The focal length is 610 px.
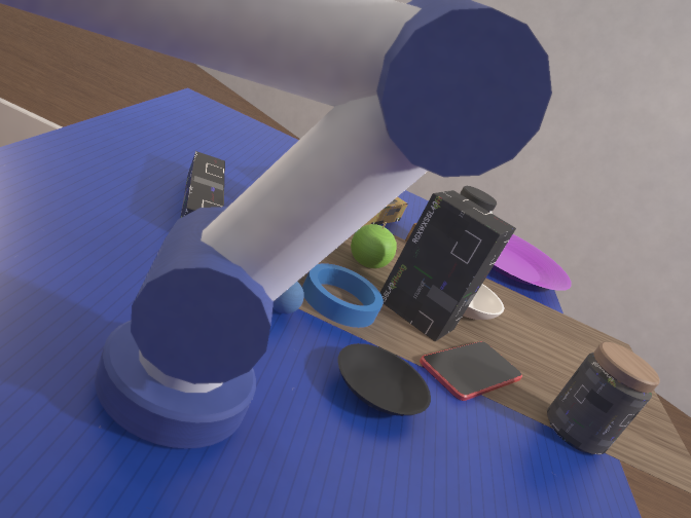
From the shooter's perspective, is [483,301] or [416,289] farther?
[483,301]

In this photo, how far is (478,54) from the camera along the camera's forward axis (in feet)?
1.12

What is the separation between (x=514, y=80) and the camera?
0.35m

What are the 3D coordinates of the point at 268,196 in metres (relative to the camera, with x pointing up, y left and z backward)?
(0.041, 0.051, -0.404)

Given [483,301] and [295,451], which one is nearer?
[295,451]

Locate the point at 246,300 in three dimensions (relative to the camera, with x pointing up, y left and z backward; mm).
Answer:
(-28, 66, -406)

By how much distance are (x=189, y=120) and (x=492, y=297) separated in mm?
618

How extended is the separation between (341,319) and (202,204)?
21.8 centimetres

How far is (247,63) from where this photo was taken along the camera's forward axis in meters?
0.39

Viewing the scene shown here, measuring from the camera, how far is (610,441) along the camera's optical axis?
68.6 cm

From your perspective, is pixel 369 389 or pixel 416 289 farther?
pixel 416 289

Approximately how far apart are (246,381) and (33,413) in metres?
0.16

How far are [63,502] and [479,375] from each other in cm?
48.5

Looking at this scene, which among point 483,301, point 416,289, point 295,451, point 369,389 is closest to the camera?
point 295,451

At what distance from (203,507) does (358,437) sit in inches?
6.85

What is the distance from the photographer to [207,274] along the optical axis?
15.57 inches

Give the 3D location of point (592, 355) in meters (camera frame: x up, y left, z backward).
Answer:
(-0.106, -0.273, -0.697)

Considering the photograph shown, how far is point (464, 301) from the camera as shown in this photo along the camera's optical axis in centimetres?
76.9

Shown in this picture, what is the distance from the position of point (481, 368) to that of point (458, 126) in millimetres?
450

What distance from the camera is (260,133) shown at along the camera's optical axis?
1223mm

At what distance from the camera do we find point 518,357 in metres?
0.84

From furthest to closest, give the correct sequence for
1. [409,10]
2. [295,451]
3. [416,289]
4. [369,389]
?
[416,289], [369,389], [295,451], [409,10]

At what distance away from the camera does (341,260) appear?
2.834 ft
